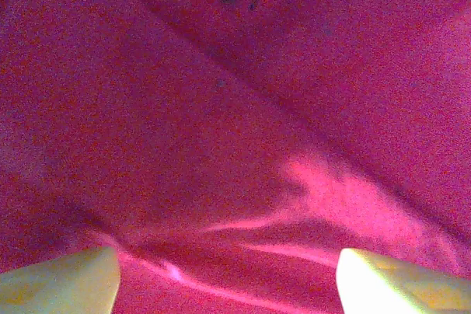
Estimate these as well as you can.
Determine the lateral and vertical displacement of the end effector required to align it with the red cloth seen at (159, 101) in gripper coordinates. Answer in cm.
2.0 cm to the left / 4.5 cm up
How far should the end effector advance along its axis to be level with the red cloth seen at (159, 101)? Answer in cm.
1.9 cm
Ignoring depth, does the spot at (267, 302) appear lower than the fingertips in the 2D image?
yes
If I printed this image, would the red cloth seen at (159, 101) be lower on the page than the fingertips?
no
